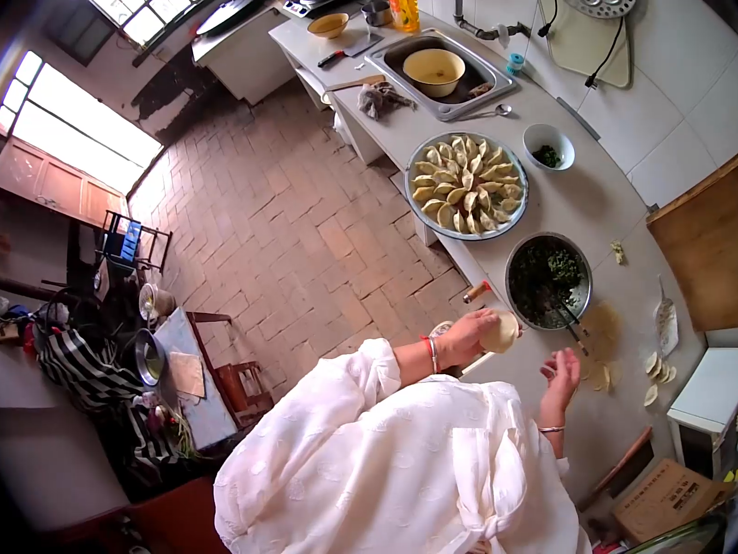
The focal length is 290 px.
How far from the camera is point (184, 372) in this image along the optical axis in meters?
1.141

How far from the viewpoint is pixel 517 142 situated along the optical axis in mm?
627

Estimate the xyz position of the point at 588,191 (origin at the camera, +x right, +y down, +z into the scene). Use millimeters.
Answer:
(582, -234, 567)

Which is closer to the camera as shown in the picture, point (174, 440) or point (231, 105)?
point (174, 440)

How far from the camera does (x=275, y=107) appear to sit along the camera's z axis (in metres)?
1.895

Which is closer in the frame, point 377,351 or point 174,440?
point 377,351

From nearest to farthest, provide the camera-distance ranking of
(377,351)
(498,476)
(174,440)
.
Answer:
(498,476), (377,351), (174,440)

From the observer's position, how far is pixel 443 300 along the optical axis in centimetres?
133.0

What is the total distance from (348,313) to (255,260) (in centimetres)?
68.7

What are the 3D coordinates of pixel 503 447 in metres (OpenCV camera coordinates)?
(0.121, 0.157, 0.204)

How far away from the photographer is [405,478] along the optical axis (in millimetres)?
187

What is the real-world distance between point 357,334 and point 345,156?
3.341 feet

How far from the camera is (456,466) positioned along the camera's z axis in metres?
0.199

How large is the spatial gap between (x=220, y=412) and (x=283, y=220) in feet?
3.644

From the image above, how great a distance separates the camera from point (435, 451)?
0.214m

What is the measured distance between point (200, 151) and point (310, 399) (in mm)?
2637

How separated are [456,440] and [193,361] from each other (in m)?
1.316

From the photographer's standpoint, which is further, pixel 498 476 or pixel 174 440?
pixel 174 440

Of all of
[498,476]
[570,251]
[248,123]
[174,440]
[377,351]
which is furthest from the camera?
[248,123]

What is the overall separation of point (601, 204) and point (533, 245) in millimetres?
284

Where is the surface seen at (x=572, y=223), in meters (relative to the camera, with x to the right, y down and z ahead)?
(0.520, -0.141, 0.585)

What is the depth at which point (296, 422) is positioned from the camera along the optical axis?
0.241 metres

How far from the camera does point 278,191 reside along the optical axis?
1657 millimetres
